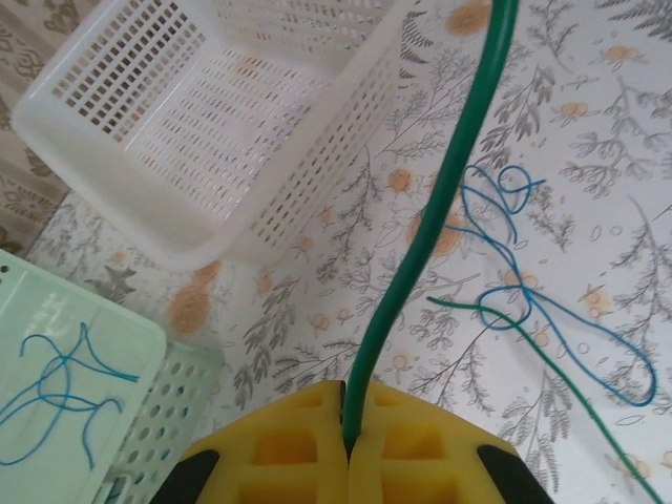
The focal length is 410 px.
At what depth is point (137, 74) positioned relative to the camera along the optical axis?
1.509ft

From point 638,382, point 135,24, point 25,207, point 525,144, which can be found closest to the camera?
point 638,382

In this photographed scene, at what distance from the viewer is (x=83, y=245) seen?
45.0 centimetres

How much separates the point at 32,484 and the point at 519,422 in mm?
393

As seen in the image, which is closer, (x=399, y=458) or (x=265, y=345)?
(x=399, y=458)

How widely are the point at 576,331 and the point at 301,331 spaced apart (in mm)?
185

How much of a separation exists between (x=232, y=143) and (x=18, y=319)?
299 mm

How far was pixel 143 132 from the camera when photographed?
1.570 feet

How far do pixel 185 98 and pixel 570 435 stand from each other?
49.0 cm

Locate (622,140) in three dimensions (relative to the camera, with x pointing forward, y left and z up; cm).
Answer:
(27.9, -19.5, 7.8)

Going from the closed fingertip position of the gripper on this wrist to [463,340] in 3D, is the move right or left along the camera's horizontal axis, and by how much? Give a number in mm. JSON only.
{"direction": "right", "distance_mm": 79}

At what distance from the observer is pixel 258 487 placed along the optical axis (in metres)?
0.06

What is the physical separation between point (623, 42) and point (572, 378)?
257mm

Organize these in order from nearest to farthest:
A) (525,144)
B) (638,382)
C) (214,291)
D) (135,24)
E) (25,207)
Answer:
(638,382), (525,144), (214,291), (135,24), (25,207)

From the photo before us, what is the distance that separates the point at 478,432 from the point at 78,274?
474 millimetres

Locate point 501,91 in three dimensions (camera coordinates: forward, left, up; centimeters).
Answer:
(33.0, -13.1, 13.1)

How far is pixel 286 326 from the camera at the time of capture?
1.044 ft

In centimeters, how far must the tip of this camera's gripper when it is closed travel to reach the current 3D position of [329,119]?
19.0

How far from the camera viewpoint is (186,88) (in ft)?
1.59

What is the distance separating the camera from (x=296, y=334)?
312 millimetres

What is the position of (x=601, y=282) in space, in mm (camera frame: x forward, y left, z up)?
(250, -161, -19)

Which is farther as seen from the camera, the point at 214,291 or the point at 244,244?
the point at 214,291

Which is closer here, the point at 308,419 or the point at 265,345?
the point at 308,419

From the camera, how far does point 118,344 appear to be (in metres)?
0.37

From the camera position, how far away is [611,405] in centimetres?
22.4

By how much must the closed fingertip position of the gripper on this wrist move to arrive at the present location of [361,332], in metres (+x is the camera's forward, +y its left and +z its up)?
(0.200, -0.014, -0.023)

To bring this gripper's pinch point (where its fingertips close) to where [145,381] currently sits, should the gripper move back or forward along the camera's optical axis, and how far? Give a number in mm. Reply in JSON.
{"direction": "forward", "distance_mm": 149}
